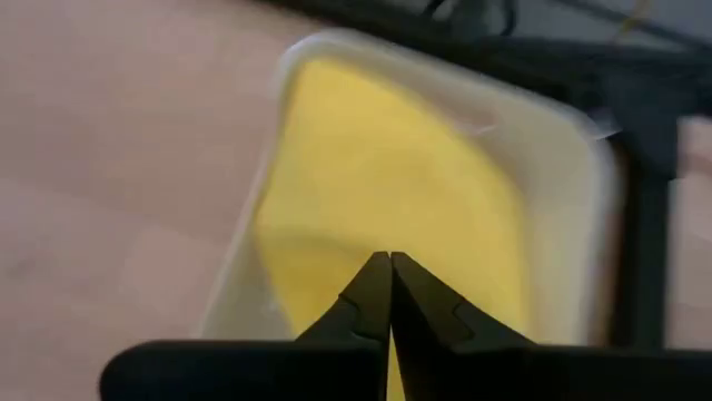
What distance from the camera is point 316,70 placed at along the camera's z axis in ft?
0.46

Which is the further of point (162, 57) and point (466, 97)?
point (162, 57)

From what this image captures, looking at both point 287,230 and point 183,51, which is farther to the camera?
point 183,51

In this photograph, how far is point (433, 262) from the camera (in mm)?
141

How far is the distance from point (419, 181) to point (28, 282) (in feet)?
0.66

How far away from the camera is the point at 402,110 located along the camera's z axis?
0.14 m

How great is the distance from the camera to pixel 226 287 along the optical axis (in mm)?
193

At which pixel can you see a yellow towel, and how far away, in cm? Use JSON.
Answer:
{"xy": [378, 167], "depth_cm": 14.2}

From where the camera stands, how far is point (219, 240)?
19.9 centimetres

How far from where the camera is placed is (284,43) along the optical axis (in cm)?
23.6

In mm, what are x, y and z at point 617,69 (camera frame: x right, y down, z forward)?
(169, -86, 233)

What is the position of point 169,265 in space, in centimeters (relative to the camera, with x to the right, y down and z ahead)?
(-10.1, 3.4, 19.3)

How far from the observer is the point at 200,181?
0.676ft

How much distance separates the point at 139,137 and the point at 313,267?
0.14m

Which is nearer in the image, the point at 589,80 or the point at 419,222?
the point at 419,222

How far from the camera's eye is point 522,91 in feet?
0.79

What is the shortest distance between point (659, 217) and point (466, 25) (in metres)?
0.17

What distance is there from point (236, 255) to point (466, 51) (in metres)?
0.19
